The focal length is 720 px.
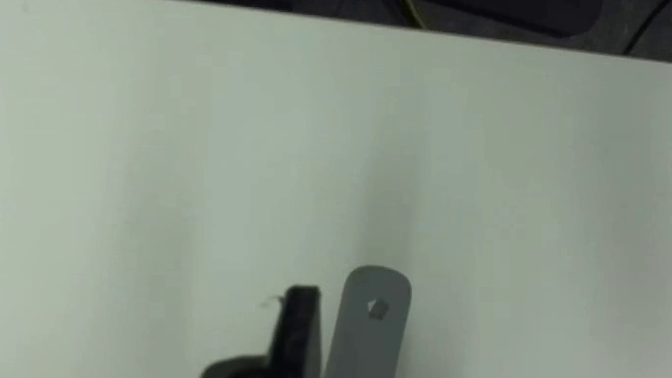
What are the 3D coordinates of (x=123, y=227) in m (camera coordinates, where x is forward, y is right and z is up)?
(0.289, -0.084, -0.015)

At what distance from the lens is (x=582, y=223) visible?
14.21 inches

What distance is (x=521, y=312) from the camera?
35.3 cm

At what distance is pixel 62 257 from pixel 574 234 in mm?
239

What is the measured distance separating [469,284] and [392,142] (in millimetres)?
79

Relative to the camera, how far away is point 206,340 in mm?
304

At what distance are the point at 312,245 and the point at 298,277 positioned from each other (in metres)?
0.01

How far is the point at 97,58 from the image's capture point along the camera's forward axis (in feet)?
0.93

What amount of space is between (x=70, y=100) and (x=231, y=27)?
2.70 inches

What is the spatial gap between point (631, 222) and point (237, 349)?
0.699ft

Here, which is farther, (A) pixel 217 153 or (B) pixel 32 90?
(A) pixel 217 153

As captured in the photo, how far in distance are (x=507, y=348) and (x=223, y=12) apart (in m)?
0.21

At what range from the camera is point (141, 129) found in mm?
289

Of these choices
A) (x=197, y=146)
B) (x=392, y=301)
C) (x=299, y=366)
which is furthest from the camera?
(x=197, y=146)

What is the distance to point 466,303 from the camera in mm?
343

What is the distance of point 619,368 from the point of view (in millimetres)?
376

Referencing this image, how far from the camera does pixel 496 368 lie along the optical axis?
0.35 meters

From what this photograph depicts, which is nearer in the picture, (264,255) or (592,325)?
(264,255)

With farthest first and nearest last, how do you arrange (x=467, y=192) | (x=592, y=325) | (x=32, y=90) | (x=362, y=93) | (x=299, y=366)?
(x=592, y=325), (x=467, y=192), (x=362, y=93), (x=32, y=90), (x=299, y=366)

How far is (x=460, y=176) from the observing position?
0.34 meters

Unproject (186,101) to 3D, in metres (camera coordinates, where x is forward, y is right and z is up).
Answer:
(0.294, -0.059, 0.035)

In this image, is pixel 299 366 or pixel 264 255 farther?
pixel 264 255

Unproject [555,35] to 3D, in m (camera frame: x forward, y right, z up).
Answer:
(0.403, 0.124, 0.086)
